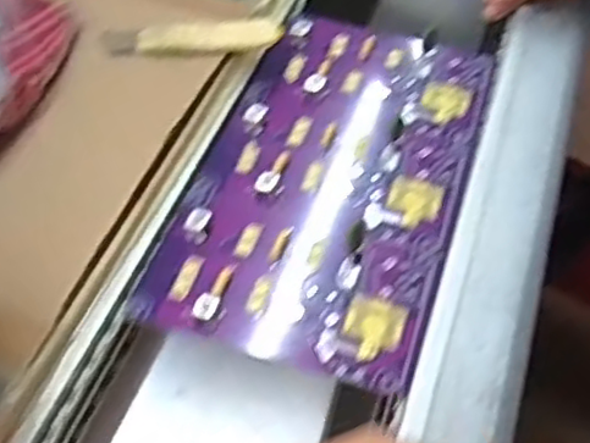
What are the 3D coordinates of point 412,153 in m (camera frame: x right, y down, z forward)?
(0.069, -0.040, 0.455)

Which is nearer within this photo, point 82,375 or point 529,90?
point 82,375

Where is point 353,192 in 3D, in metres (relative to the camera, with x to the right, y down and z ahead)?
(0.033, -0.016, 0.436)

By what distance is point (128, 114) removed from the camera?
1.539 feet

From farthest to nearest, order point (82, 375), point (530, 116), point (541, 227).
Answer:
point (530, 116)
point (541, 227)
point (82, 375)

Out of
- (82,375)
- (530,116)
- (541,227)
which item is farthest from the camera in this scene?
(530,116)

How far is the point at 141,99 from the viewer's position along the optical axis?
475 millimetres

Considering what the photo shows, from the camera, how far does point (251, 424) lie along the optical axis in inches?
16.03

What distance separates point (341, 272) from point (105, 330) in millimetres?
117

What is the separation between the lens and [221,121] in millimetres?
461

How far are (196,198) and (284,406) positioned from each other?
121 mm

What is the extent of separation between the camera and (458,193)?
0.432 metres

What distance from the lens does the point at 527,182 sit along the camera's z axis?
42.4 centimetres

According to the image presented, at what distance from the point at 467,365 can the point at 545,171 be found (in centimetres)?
13.2

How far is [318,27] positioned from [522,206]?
0.631 feet

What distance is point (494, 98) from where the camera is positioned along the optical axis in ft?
1.577

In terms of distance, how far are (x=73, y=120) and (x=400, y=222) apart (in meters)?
0.198

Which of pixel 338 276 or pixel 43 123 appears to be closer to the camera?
pixel 338 276

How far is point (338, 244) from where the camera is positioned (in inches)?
16.16

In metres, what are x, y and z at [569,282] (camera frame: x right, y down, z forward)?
(0.381, 0.085, 1.067)

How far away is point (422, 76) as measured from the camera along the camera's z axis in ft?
1.622

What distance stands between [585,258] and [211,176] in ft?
2.410
